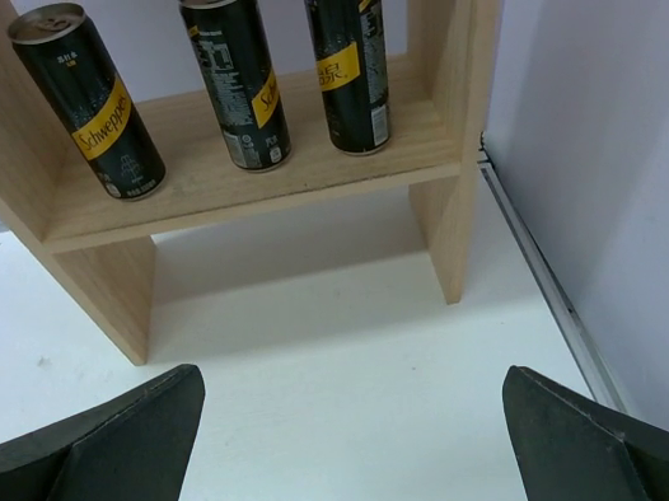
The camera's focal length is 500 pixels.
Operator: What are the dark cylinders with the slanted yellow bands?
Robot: Schweppes drink cans
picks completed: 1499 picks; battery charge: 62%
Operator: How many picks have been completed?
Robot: 1499 picks
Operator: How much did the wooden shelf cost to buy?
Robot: I can't tell the shelf's price from a photo.
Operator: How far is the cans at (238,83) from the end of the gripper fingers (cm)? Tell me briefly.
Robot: 30.2 cm.
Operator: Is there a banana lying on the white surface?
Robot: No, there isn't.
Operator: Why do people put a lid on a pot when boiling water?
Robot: A lid traps heat and steam, so the water boils sooner.
